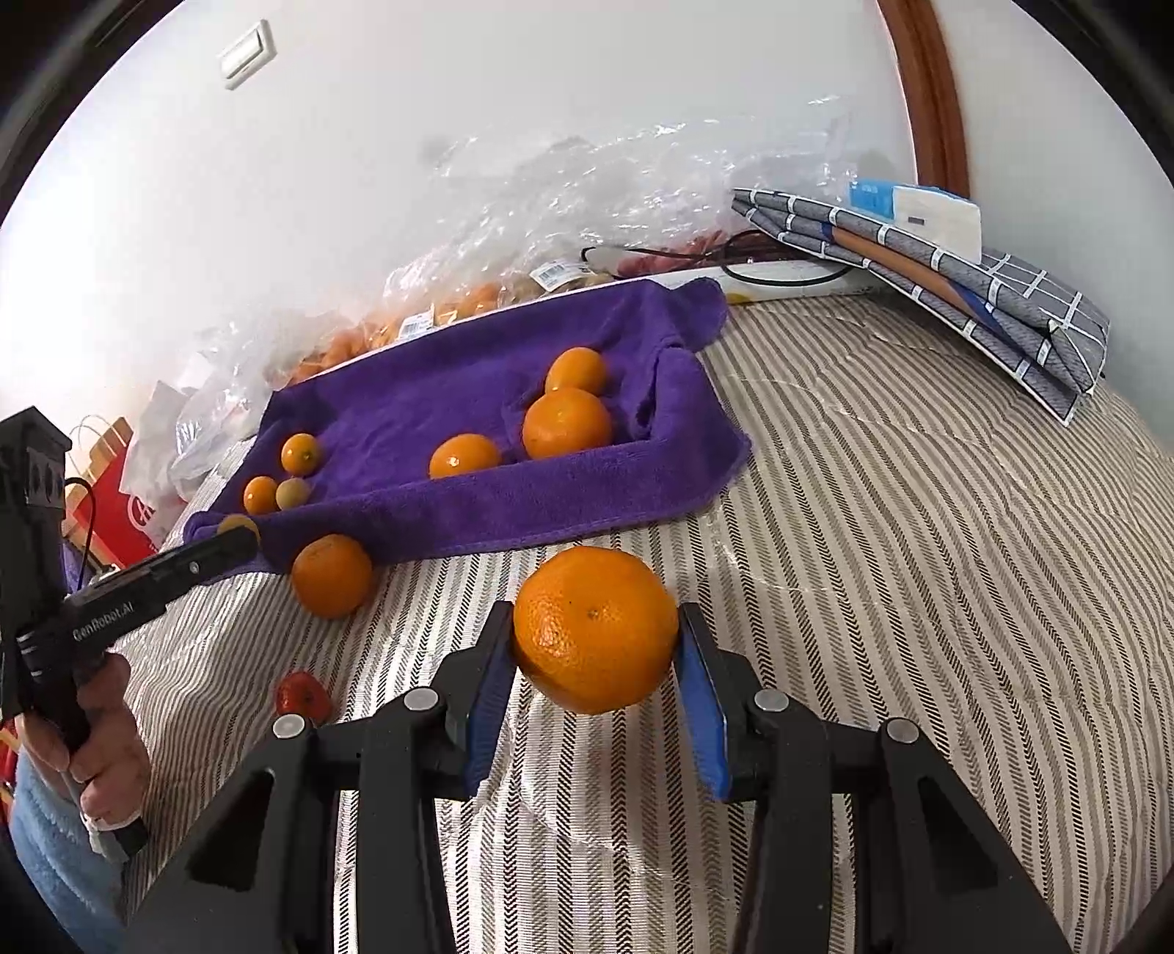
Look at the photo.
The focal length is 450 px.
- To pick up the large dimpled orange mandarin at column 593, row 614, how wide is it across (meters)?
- about 0.040 meters
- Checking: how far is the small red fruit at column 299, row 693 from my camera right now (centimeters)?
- about 14.0 centimeters
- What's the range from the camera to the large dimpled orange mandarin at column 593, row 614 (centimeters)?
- about 10.1 centimeters
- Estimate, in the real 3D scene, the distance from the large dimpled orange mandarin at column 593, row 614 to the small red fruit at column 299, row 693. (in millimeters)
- about 134 millimeters
